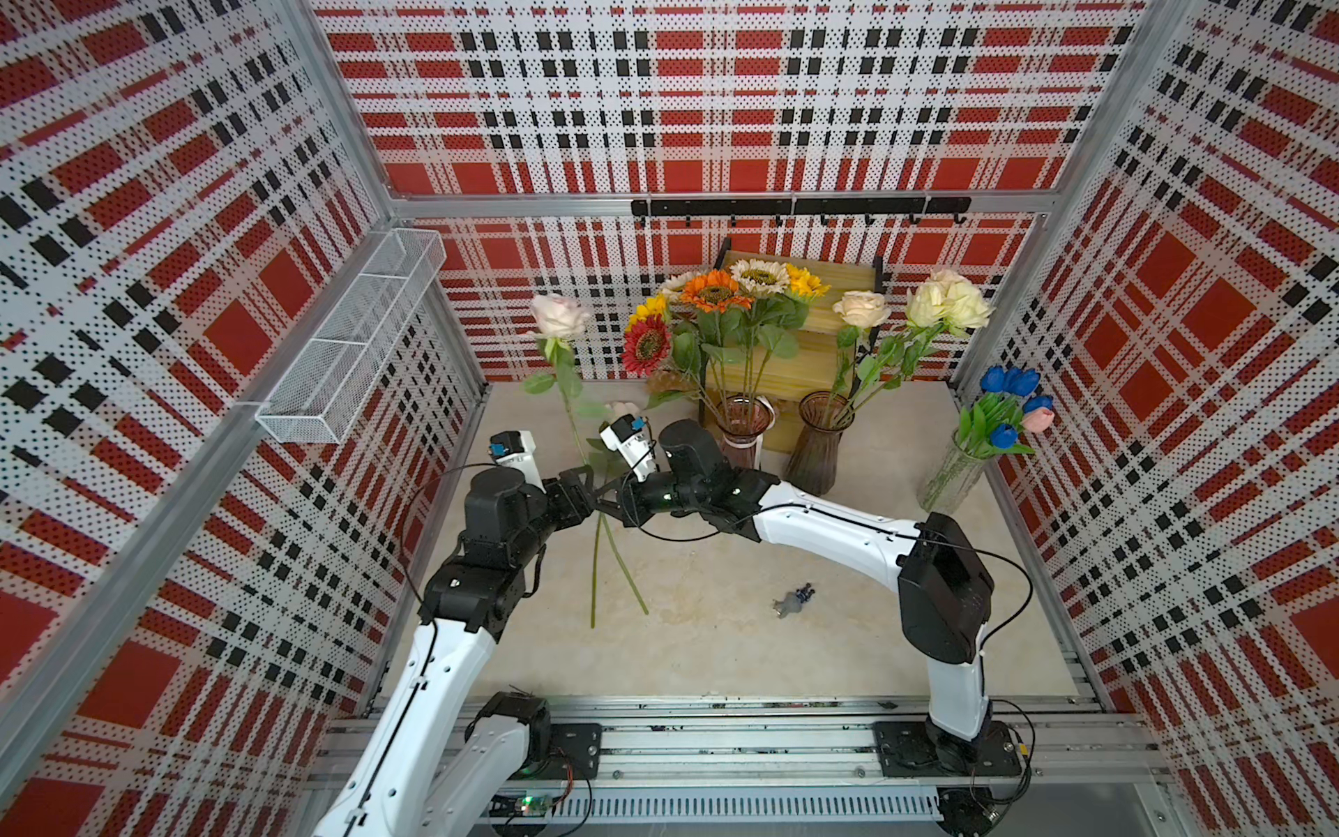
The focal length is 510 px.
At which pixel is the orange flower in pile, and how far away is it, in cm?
(713, 293), 75.2 cm
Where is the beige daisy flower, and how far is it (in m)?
(766, 281), 0.749 m
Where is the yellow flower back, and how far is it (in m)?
(657, 303), 0.754 m
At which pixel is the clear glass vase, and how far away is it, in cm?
(962, 472), 89.7 cm
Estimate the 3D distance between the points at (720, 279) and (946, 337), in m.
0.679
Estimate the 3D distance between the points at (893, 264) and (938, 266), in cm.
9.4
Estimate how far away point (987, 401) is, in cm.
85.5
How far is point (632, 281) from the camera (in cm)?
107.9
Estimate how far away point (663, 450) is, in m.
0.639
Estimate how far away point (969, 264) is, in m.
1.039
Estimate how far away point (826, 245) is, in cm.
101.2
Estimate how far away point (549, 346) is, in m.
0.716
